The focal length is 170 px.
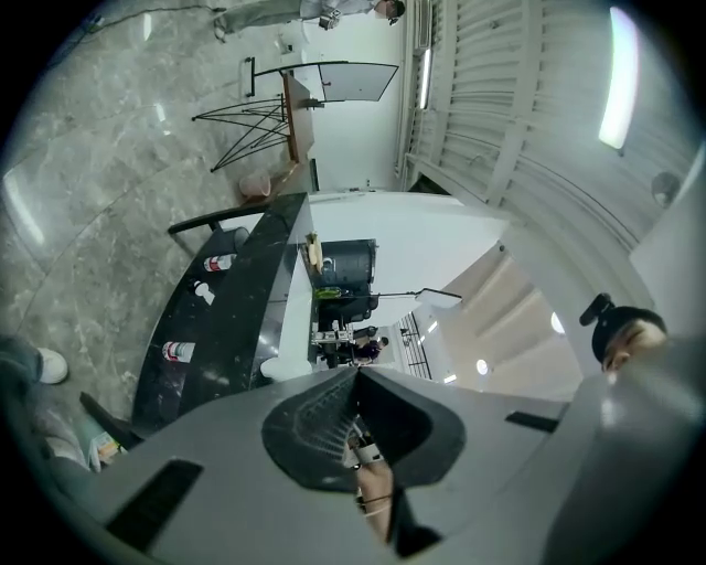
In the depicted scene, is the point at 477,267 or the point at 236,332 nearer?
the point at 236,332

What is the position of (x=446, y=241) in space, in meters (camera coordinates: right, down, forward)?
(0.840, -0.410, 1.419)

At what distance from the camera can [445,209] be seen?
4.168 ft

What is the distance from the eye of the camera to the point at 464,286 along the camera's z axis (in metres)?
6.713

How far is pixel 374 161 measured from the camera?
3950mm

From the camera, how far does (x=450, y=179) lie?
209.1 cm

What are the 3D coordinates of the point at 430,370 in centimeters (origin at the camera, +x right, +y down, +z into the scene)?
(303.3, 348.7, 601.7)

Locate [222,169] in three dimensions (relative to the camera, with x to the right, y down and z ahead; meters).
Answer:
(-1.185, -1.024, 1.053)

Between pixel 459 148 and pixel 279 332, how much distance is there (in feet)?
11.248

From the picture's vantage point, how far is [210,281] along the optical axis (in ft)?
1.950

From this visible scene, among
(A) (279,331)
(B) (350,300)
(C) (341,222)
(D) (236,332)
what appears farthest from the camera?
(B) (350,300)

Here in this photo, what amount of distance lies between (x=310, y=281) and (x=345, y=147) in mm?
4542

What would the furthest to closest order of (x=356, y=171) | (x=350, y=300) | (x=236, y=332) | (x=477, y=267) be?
(x=477, y=267) > (x=356, y=171) > (x=350, y=300) > (x=236, y=332)

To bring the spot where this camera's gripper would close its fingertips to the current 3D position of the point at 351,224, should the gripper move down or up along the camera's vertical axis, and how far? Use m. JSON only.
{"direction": "up", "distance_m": 0.537}

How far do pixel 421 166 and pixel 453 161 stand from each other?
0.796m

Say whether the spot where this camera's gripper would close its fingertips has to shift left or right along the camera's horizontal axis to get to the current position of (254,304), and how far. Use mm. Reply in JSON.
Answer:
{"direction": "left", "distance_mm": 213}

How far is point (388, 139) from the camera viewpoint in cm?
347.1

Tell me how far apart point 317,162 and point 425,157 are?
2.748m

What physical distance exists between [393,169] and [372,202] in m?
4.032

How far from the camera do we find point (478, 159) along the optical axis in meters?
1.714

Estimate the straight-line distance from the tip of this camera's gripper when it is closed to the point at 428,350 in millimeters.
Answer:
7630

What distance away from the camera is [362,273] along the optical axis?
6.010ft

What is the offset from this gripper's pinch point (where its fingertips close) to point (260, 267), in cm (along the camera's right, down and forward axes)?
(-23.8, -9.5, 25.8)

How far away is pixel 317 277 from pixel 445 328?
25.442ft

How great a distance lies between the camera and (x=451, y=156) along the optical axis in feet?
7.378

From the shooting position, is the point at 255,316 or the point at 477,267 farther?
the point at 477,267

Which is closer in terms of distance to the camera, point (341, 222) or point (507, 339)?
point (341, 222)
